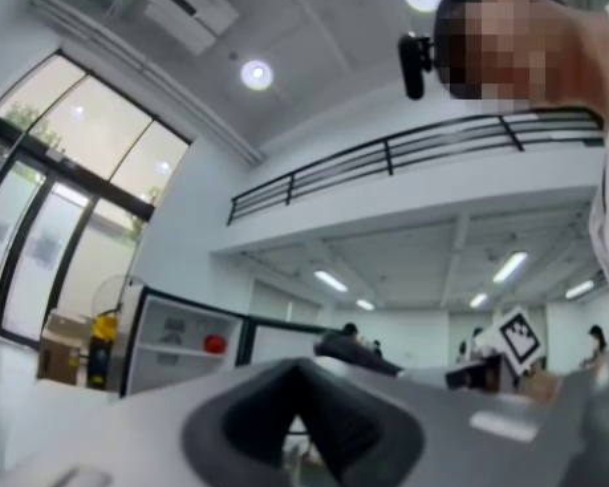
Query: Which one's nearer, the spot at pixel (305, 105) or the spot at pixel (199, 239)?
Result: the spot at pixel (199, 239)
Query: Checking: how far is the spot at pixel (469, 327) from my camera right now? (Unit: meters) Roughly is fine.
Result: about 4.7 meters
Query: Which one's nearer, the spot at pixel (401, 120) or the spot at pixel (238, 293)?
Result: the spot at pixel (401, 120)
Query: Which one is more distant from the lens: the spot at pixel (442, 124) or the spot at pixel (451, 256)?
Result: the spot at pixel (451, 256)
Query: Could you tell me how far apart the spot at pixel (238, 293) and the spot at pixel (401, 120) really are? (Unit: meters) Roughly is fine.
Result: about 4.1 meters
